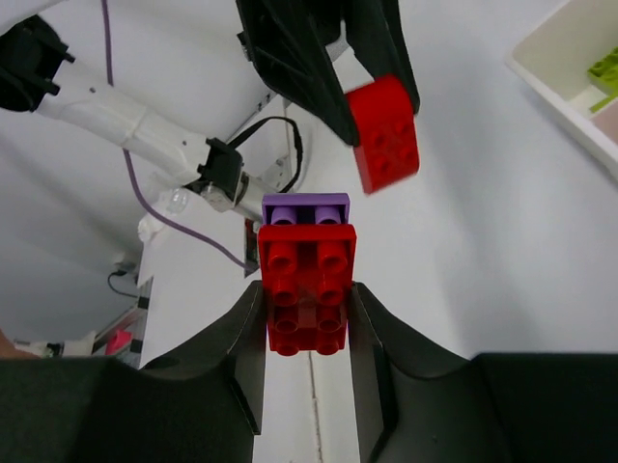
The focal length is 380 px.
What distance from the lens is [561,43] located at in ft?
1.03

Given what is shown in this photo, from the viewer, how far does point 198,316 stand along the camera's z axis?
28.13 inches

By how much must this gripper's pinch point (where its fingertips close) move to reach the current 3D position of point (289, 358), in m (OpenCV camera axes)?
(-0.032, 0.139, 0.350)

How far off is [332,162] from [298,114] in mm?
190

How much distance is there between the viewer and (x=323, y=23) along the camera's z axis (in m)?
0.23

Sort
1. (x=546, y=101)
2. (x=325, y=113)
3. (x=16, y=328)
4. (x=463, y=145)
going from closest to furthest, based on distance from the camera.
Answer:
(x=325, y=113), (x=546, y=101), (x=463, y=145), (x=16, y=328)

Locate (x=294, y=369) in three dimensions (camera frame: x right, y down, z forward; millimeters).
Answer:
(-28, 171, 486)

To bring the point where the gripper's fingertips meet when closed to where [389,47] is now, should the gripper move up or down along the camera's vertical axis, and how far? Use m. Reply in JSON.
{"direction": "up", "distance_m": 0.120}

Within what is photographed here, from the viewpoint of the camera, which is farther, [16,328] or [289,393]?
[16,328]

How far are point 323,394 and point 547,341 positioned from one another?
0.25 metres

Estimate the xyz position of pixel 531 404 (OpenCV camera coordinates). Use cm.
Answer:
(1.9, 1.5, 3.3)

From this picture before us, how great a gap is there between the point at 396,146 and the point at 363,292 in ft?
0.34

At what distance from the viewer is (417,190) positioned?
451mm

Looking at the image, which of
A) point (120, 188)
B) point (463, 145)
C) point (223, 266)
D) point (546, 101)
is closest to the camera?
point (546, 101)

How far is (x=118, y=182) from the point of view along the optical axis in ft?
3.43

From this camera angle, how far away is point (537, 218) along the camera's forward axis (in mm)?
340

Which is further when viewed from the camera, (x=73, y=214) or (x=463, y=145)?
(x=73, y=214)

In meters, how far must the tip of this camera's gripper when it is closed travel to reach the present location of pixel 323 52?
0.12

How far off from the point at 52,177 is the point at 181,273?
0.50m

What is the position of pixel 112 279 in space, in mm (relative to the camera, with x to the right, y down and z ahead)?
(-735, 155, 1362)

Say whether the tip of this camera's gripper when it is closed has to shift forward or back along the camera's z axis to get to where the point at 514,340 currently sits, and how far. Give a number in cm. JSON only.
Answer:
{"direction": "forward", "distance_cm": 16.8}

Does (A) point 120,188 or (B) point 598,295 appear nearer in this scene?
(B) point 598,295

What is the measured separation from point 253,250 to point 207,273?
0.505 ft

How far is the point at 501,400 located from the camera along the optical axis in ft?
0.12

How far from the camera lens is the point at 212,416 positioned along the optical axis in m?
0.06

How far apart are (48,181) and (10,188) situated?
0.369 ft

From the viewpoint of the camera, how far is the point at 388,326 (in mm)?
97
